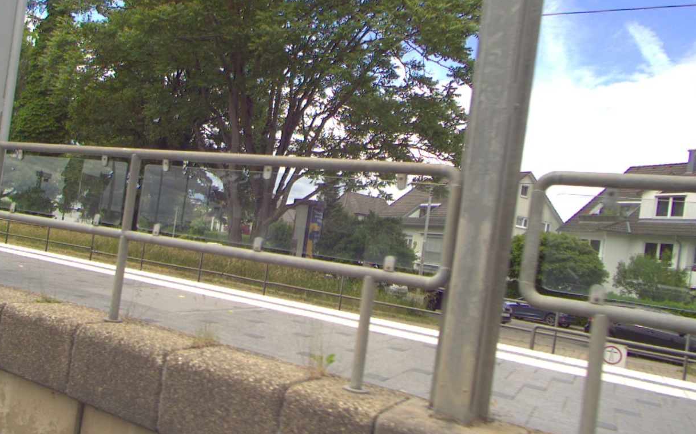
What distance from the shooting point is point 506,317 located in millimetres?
2142

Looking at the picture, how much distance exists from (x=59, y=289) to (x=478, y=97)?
3087mm

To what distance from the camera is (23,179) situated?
2516 cm

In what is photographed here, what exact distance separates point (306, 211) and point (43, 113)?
13191 millimetres

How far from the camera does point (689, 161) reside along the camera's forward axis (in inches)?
1685

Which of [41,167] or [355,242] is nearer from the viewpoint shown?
[355,242]

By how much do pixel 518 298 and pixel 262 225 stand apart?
741 inches

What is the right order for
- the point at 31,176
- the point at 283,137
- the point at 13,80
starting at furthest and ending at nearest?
the point at 31,176 > the point at 283,137 > the point at 13,80

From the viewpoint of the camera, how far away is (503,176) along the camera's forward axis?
2.11m

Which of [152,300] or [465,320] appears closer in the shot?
[465,320]

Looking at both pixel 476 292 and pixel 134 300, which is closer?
pixel 476 292

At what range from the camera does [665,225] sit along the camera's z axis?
125ft

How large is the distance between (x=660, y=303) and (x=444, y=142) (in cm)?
2049

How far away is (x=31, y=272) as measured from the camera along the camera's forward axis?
181 inches

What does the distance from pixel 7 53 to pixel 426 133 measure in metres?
14.1

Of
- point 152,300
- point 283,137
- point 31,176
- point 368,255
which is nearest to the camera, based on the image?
point 152,300

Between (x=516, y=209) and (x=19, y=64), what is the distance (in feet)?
10.7

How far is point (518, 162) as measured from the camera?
2.20 meters

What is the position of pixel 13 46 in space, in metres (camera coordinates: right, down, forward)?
(-2.22, -1.10, 3.53)

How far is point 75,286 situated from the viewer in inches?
157

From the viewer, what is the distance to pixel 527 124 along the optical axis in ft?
7.22

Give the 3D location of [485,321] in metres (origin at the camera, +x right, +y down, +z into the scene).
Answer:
(0.48, 0.36, 2.08)

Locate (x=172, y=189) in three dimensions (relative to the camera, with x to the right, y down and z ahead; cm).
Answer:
(-941, -141, 2930)
